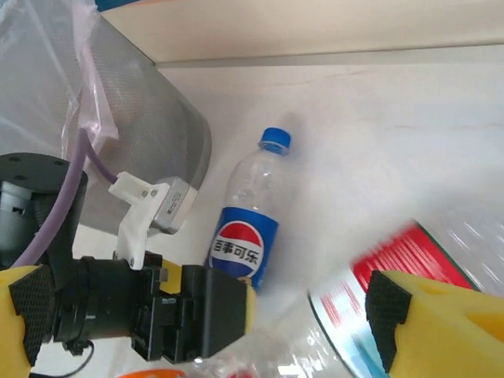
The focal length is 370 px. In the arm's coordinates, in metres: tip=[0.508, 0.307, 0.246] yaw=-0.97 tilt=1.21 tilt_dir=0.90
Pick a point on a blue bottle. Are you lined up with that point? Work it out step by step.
Blue bottle: pixel (246, 228)
Going straight down, the gripper lands at: (423, 372)
Error right in the picture: about -0.099 m
Error up in the picture: about 0.112 m
Picture right, in the arm's axes = (cos(yaw), sin(yaw)) = (cos(-0.97), sin(-0.97)) = (0.565, -0.825)
Picture up, in the arm's axes = (-sin(yaw), cos(yaw)) = (0.825, 0.565)
Move = error right * picture right + error up * picture up = -0.099 * (0.565, -0.825) + 0.112 * (0.825, 0.565) = (0.036, 0.145) m
New position = tip + move = (0.508, 0.307) + (0.036, 0.145) = (0.544, 0.452) m
Length of the move = sqrt(0.036^2 + 0.145^2) = 0.149 m
Lined up (within 0.02 m)? 0.149 >= 0.02, so no
